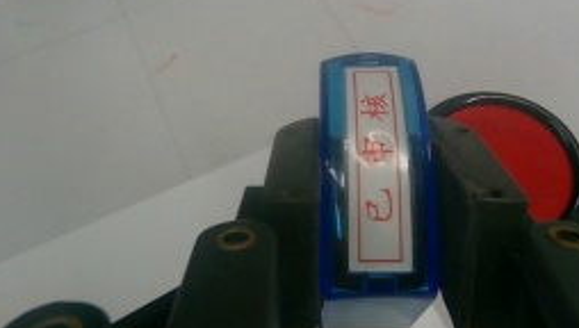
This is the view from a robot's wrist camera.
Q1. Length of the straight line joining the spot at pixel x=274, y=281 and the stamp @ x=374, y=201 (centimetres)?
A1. About 2.9 centimetres.

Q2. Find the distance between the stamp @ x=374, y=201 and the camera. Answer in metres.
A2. It's 0.087 metres away.

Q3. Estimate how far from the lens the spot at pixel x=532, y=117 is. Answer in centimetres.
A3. The depth is 18.8 centimetres.

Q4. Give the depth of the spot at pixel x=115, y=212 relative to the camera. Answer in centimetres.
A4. About 20.6 centimetres from the camera.

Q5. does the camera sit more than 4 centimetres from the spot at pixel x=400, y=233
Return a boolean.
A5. True

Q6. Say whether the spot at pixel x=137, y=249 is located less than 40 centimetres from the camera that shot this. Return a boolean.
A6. True

